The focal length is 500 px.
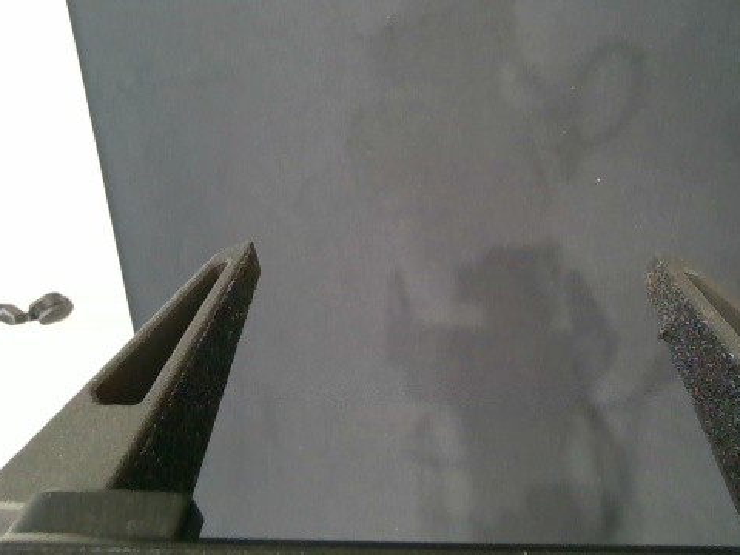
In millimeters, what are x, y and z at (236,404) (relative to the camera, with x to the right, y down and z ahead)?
(-90, 87, 348)

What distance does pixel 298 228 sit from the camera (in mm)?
326

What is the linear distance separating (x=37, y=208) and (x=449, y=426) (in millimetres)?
326

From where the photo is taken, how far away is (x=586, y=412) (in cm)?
28.8

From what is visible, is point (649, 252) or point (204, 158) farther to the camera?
point (204, 158)

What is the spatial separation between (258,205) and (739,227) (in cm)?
28.5

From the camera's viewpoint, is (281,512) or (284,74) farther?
(281,512)

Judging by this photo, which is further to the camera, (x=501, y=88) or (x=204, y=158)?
(x=204, y=158)

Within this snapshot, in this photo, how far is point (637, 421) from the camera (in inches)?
11.04

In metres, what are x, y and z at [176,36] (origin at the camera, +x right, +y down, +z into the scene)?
(-0.126, -0.158, 0.336)

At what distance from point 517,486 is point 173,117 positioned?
325 mm

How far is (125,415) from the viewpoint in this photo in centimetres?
7.8

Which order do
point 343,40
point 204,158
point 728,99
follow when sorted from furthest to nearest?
point 204,158 → point 343,40 → point 728,99

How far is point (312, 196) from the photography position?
1.055ft

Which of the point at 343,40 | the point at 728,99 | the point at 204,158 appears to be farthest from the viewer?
the point at 204,158

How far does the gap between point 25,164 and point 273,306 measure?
0.211 meters

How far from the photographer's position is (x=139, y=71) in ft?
1.132

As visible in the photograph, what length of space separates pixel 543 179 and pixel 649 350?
117mm

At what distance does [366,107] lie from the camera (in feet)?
1.009

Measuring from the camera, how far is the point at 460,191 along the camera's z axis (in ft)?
0.975

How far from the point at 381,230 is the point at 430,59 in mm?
106

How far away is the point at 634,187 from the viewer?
0.271 metres

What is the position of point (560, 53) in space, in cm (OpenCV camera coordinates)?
(10.9, -12.8, 27.5)
